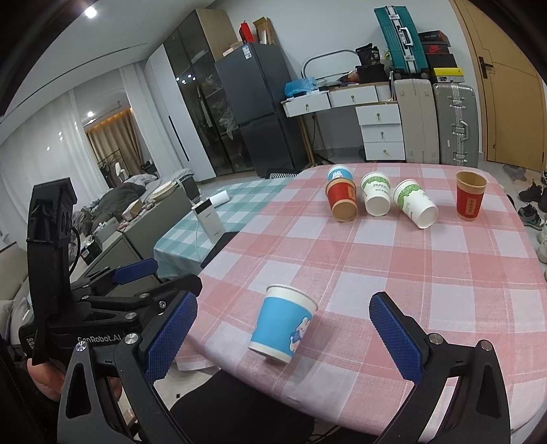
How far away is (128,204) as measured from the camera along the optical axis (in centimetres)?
137.3

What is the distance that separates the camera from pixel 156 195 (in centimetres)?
105.9

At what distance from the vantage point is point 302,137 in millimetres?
2149

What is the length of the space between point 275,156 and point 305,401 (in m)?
2.244

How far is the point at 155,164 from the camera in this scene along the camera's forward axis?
9.140 feet

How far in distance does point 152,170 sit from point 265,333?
14.374 feet

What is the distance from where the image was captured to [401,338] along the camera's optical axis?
2.85 inches

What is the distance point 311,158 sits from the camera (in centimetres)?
220.0

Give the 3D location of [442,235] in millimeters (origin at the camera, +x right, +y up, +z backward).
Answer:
(304, 0, -310)

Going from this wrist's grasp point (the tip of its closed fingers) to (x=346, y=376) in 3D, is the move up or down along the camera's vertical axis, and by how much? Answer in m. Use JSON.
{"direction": "down", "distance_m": 0.130}

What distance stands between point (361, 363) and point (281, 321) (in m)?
0.113

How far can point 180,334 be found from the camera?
0.284 ft

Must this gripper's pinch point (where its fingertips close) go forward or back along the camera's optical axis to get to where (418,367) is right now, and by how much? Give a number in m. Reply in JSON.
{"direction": "back", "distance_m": 0.074}

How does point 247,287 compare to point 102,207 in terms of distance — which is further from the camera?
point 102,207

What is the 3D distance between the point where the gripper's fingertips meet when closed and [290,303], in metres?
0.107

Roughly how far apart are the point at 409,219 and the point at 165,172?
3503 mm

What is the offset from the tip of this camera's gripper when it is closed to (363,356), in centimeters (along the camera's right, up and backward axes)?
(9.9, -11.2, -8.1)

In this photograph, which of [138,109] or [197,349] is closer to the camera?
[197,349]

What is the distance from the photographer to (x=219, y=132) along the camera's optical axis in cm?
245.5

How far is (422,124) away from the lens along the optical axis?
1224mm

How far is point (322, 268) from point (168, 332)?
30.5cm

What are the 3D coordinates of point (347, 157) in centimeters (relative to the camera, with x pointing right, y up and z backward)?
(75.7, 89.0, -220.3)

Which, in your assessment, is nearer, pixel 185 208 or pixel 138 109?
pixel 185 208

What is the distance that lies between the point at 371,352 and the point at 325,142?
2.457 meters

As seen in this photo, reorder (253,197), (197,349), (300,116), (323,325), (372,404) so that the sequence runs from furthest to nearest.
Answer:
(300,116), (253,197), (197,349), (323,325), (372,404)

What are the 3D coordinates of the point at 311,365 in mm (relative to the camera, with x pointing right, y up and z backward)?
(38, -163, -223)

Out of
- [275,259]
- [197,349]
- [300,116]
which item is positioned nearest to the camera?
[197,349]
